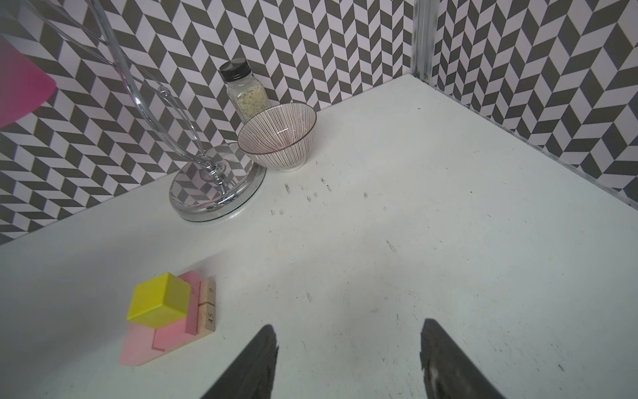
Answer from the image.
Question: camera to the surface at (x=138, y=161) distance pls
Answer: 40.0 centimeters

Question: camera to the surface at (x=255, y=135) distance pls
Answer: 33.7 centimeters

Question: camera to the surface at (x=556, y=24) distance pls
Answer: 27.4 centimeters

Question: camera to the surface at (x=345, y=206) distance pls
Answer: 28.2 centimeters

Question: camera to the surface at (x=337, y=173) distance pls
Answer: 32.2 centimeters

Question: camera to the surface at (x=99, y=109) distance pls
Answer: 33.8 centimeters

